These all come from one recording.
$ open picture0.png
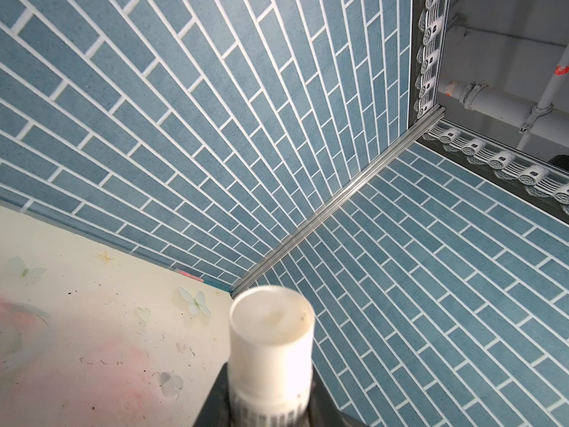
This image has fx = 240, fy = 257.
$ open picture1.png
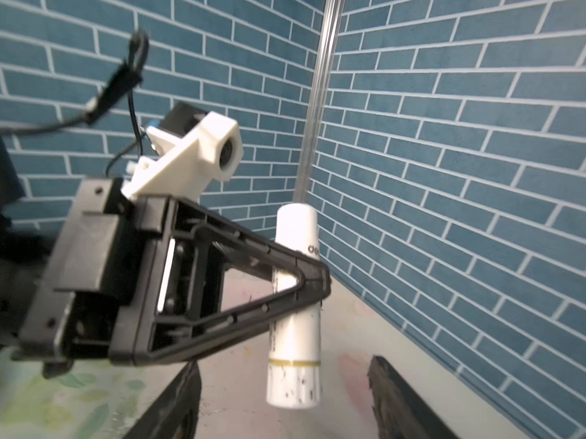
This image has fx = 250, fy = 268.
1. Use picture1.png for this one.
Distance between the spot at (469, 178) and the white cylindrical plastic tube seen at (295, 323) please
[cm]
Roughly 50.8 cm in a straight line.
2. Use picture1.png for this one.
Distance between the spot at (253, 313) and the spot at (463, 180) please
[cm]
52.4 cm or so.
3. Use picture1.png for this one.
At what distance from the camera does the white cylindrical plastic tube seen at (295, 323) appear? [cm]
Depth: 11.1 cm.
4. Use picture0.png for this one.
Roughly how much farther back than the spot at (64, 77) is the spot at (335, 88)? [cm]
Looks like 26.8 cm.
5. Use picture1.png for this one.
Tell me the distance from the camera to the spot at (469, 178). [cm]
It's roughly 48.3 cm from the lens.
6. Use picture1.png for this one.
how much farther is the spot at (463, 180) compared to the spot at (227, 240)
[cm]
The spot at (463, 180) sits 37.4 cm further back.
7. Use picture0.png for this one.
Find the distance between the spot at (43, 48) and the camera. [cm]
Maybe 32.0 cm.
